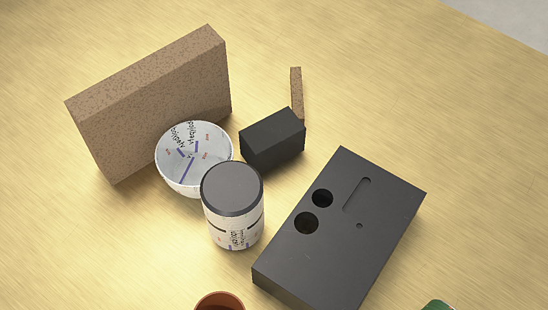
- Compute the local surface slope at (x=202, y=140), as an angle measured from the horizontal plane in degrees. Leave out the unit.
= 74
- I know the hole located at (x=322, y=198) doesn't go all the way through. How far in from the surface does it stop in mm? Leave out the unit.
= 32
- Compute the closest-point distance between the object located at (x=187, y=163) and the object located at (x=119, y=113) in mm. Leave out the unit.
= 7
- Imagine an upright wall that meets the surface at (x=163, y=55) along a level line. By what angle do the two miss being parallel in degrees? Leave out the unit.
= 90
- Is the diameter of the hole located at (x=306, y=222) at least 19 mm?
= Yes.
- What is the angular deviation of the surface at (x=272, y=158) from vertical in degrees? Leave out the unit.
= 0
